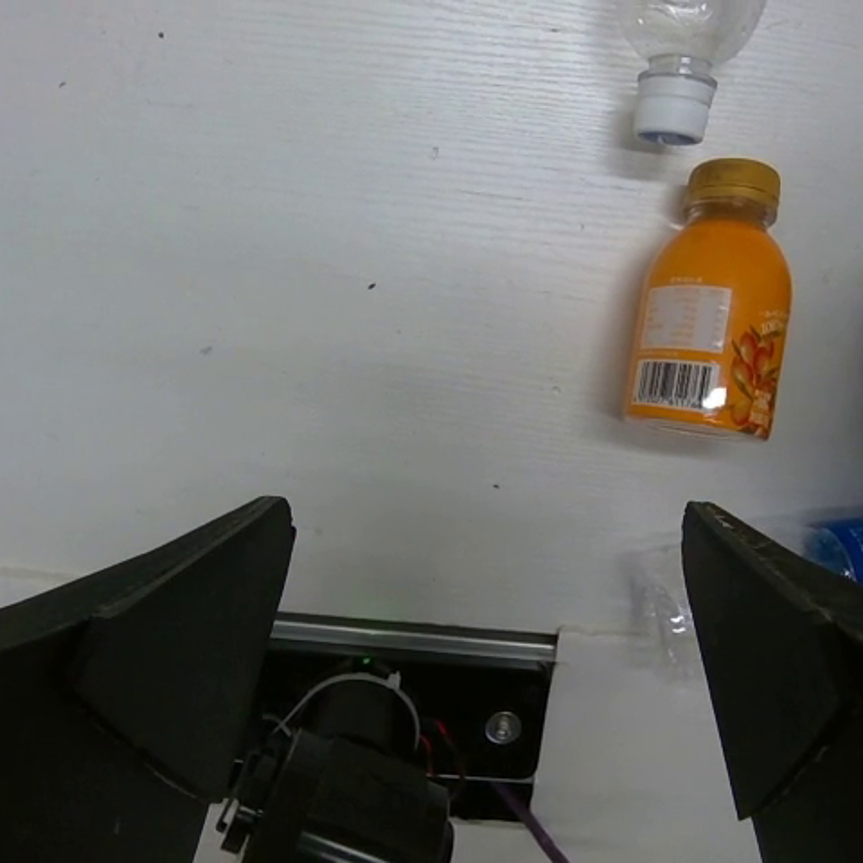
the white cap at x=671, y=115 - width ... 3 centimetres
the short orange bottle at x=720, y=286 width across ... 6 centimetres
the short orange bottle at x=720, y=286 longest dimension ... 12 centimetres
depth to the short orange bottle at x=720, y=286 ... 28 centimetres
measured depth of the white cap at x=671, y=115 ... 28 centimetres
